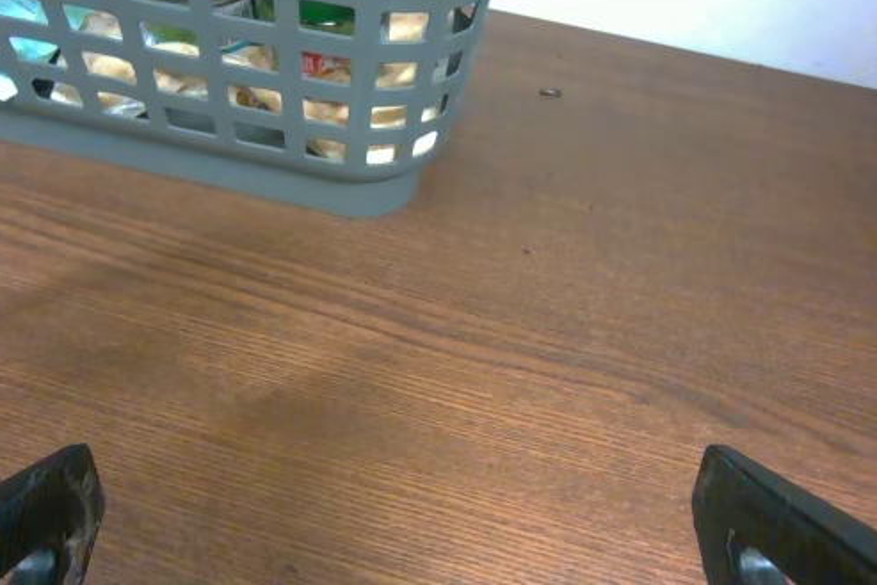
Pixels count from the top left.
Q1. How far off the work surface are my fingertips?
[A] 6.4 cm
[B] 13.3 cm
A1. B

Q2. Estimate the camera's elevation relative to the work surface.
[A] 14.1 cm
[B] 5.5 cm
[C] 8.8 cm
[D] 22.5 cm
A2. D

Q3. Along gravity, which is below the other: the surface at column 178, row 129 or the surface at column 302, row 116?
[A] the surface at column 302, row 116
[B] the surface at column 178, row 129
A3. B

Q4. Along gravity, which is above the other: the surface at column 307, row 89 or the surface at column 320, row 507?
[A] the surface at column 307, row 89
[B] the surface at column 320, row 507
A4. A

